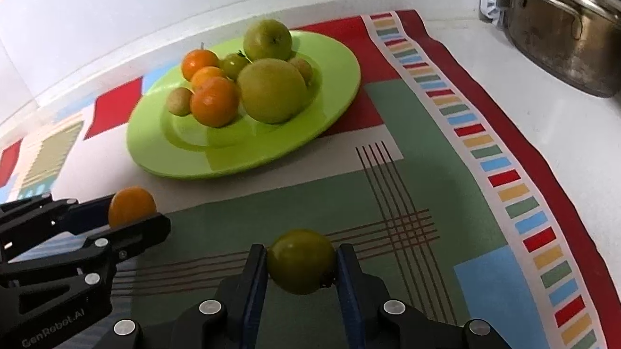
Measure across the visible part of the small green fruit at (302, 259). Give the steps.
True size ≈ 2.8 cm
Opposite edges: (302, 228), (302, 295)
Apparent size = 295 − 228 = 67 px
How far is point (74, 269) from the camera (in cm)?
9.4
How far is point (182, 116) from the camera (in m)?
0.254
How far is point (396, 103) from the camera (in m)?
0.221
